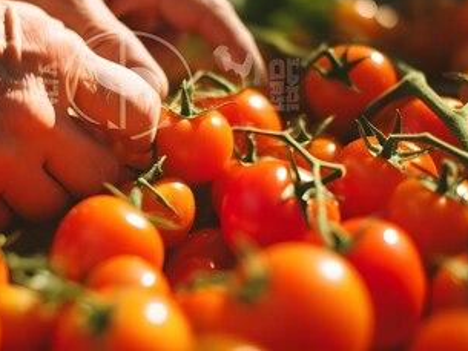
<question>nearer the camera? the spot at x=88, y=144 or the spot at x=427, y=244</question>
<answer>the spot at x=427, y=244</answer>
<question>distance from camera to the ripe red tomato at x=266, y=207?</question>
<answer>14.8 inches</answer>
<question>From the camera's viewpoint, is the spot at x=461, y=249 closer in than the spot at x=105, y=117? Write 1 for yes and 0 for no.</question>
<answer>1</answer>
